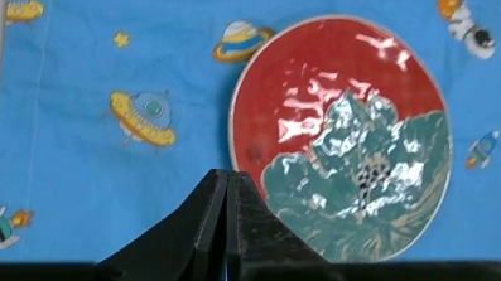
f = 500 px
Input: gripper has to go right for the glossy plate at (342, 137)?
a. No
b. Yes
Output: b
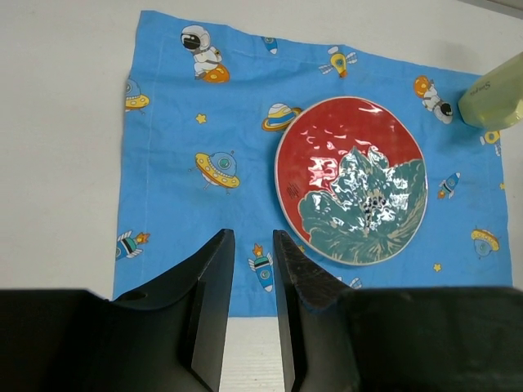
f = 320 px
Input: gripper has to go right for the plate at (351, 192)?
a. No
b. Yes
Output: b
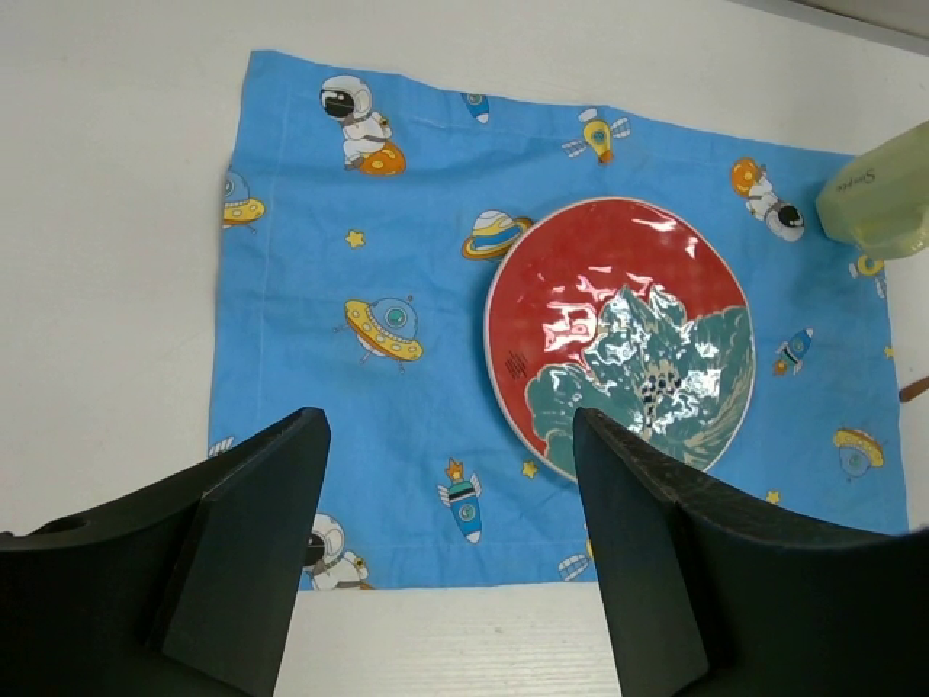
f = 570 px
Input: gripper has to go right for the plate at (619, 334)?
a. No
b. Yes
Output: b
